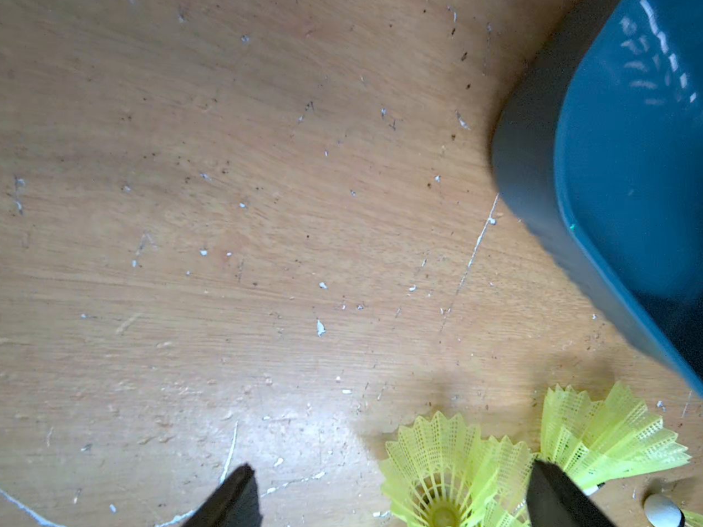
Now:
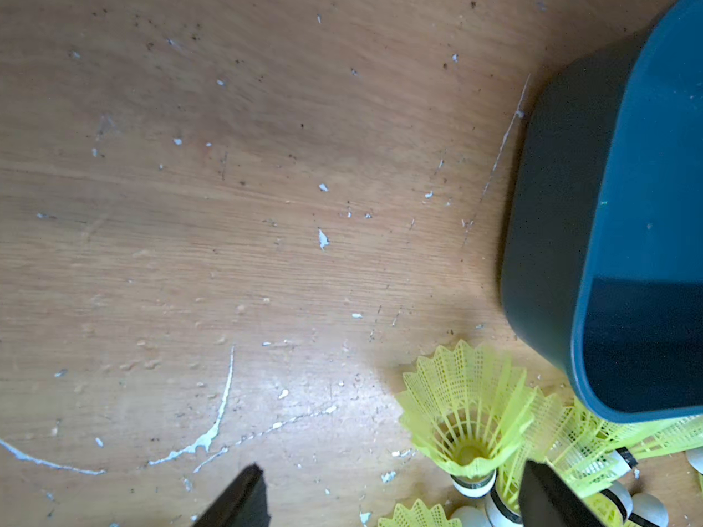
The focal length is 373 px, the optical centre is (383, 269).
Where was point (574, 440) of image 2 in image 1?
hidden
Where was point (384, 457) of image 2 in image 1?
[366, 517]
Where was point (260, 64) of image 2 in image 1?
[276, 189]
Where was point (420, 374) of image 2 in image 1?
[401, 442]
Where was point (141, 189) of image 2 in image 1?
[170, 292]
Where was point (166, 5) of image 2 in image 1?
[202, 148]
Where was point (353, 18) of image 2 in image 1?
[354, 151]
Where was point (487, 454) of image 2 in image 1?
[459, 516]
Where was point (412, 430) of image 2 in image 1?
[392, 496]
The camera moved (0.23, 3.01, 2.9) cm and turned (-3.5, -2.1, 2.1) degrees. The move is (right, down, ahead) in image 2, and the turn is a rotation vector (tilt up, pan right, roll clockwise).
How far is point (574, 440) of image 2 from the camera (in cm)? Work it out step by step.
Match in image 1: hidden, so can't triangulate
Depth by eye ≈ 23.6 cm
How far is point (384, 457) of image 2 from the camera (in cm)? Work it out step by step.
Match in image 1: (366, 517)
Lens distortion: small, but non-square pixels can throw off triangulation
Depth by eye ≈ 20.8 cm
